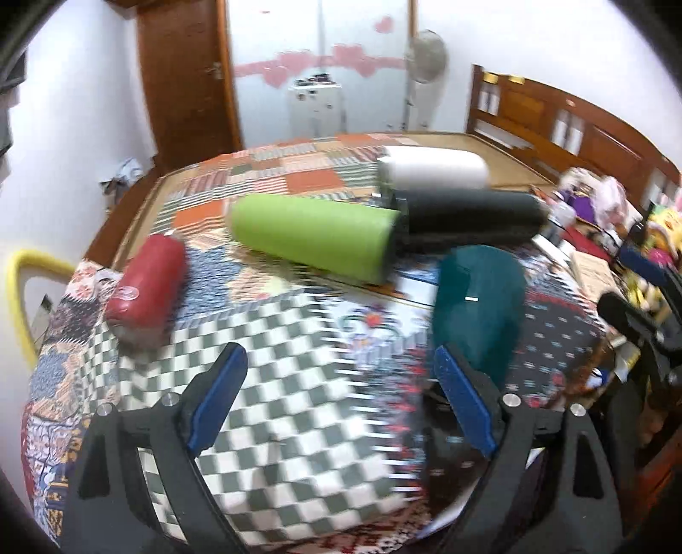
Looking at this photo, what's the depth of the patchwork cloth at pixel <299, 341>?
about 19.4 centimetres
Tell me the distance between the white cup at pixel <434, 169> and the patchwork cloth at pixel <299, 341>.
about 22.7 centimetres
Distance of the white cup at pixel <434, 169> from the lens?
about 26.4 centimetres
Work out how far the dark teal cup at pixel <478, 307> is from the camera's viewpoint.
about 12.9 centimetres
